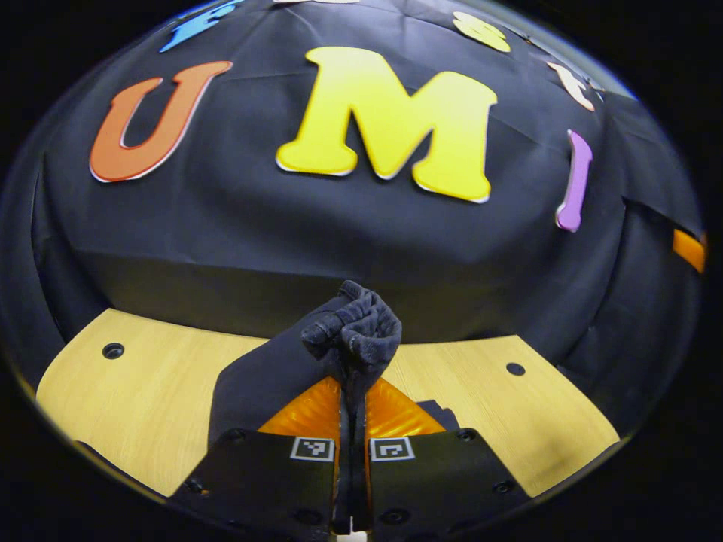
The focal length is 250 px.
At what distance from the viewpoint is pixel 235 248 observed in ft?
1.023

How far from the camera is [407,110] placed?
0.894 feet

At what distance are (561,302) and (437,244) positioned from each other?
1.659 ft

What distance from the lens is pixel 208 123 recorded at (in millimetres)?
222

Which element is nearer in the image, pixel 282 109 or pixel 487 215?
pixel 282 109

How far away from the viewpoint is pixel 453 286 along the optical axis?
15.87 inches

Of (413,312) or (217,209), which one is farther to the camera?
(413,312)

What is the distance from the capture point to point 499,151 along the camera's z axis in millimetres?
311

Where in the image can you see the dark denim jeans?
(350,331)

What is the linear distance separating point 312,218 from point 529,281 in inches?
18.71

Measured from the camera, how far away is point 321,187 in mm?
301

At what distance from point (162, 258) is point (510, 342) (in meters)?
0.765

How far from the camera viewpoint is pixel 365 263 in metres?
0.357

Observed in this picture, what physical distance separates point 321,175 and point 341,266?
150 millimetres

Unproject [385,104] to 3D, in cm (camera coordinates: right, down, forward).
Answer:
(3.5, -27.0, 26.4)

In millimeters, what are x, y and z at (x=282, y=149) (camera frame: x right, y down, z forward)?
(-103, -183, 268)

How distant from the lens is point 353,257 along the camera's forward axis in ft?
1.144
